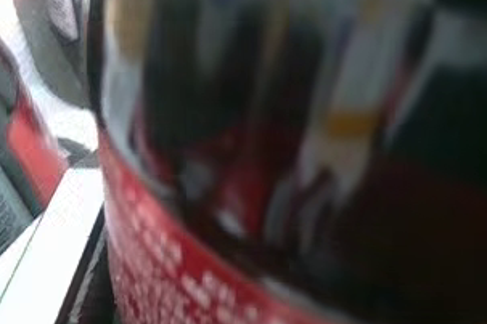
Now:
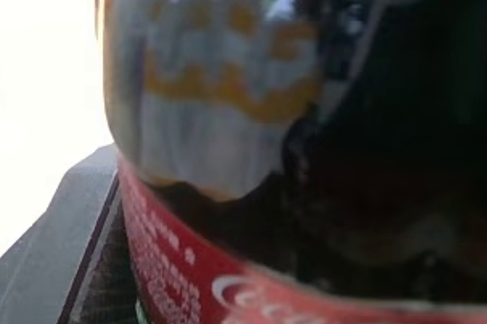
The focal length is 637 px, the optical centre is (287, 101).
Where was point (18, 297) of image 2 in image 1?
moved
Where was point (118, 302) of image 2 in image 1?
on the gripper
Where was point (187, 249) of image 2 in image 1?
on the gripper
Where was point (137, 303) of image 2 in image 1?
on the gripper
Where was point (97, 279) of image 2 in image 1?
on the gripper
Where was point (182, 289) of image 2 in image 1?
on the gripper
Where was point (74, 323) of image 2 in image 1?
on the gripper
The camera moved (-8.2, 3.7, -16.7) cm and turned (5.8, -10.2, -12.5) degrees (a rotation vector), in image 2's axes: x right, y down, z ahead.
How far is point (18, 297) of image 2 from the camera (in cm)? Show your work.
Match in image 1: it moved, so can't triangulate
Depth: about 6.2 cm
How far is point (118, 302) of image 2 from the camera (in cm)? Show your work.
Match in image 1: it moves with the camera, so can't triangulate
Depth: about 6.8 cm
